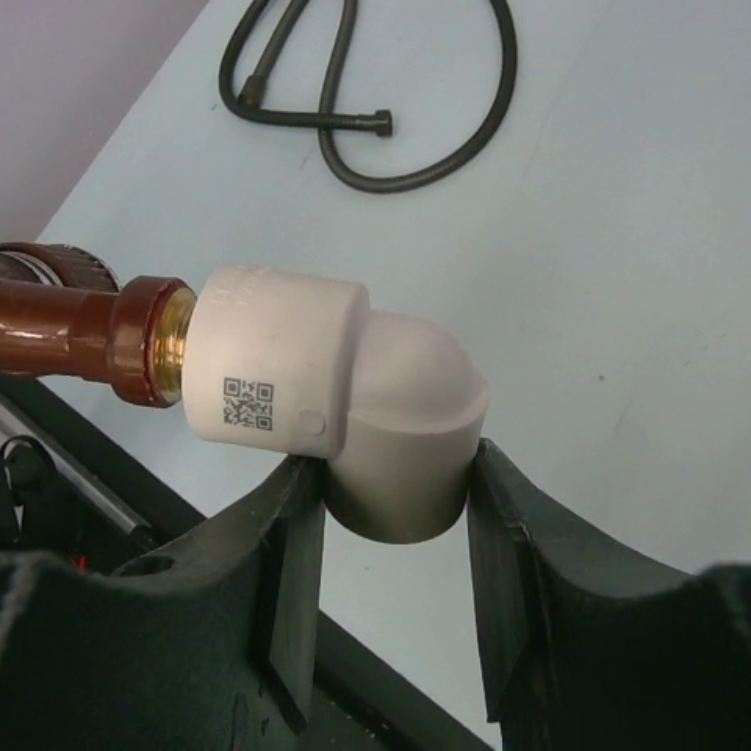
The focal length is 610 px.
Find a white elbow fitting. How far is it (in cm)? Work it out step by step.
Position in the image: (296, 368)
Opposite edges: (190, 318), (469, 468)
Span in pixels = sqrt((469 - 190)**2 + (468 - 318)**2) = 317 px
Physical span ~ 6.3 cm
Distance = focal length * physical span / span in pixels = 610 * 6.3 / 317 = 12.1 cm
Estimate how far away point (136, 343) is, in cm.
11.8
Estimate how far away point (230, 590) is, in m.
0.064
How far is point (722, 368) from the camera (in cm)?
41.0
